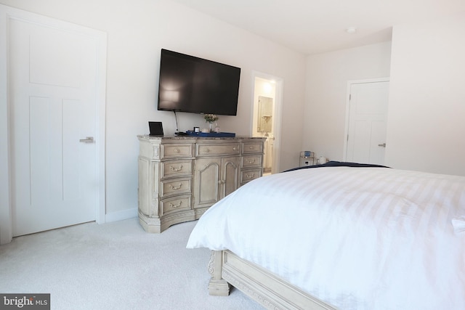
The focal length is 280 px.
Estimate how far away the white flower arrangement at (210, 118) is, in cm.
370.7
